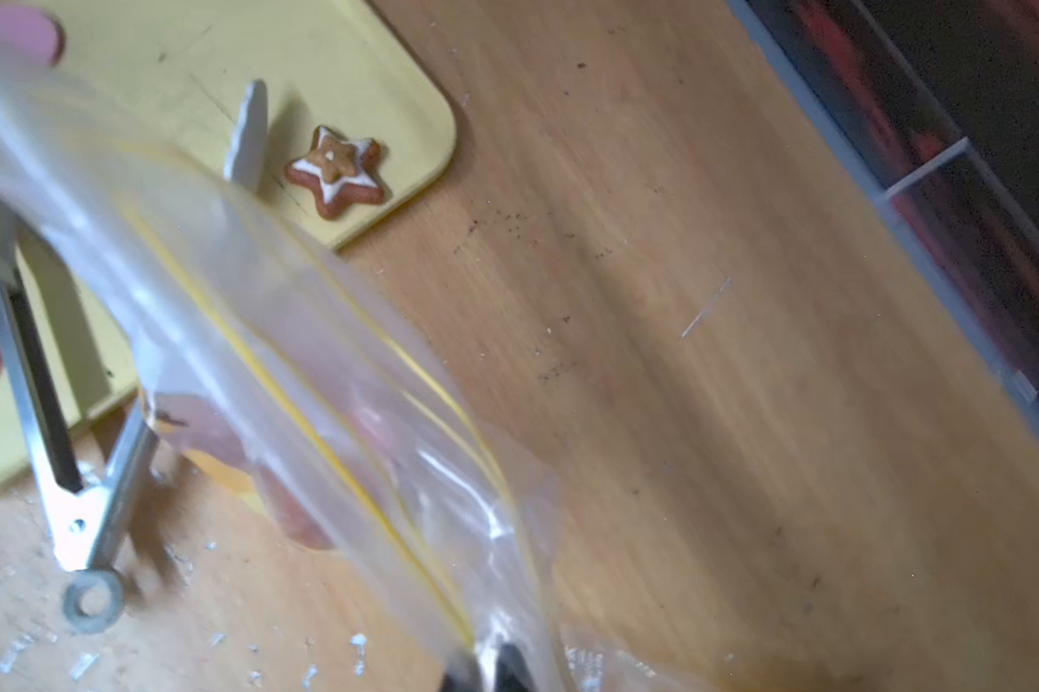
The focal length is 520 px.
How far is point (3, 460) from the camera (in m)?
0.236
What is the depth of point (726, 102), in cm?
34.1
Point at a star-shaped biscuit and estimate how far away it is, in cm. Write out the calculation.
Pixel: (336, 166)
Opposite edges: (313, 137), (370, 204)
Apparent size = √((370 − 313)² + (204 − 137)²) = 88 px
Actual size ≈ 4.6 cm
Distance = focal length × actual size / apparent size = 520 × 4.6 / 88 = 27.2 cm
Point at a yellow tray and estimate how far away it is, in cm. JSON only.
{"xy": [196, 5], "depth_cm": 30.1}
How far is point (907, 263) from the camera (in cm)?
33.3
